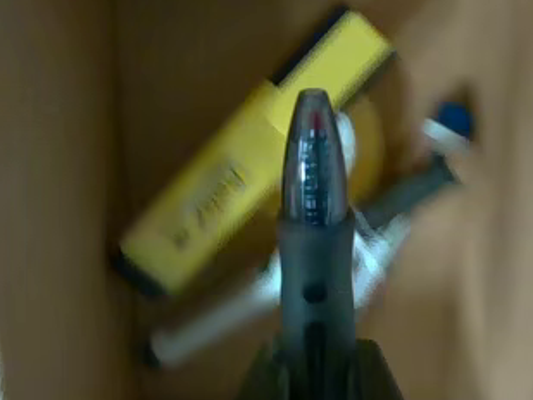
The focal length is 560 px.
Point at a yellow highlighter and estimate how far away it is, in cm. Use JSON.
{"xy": [202, 207], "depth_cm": 18.6}
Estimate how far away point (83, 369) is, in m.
0.172
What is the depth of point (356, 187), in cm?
20.7
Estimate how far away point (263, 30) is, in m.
0.202
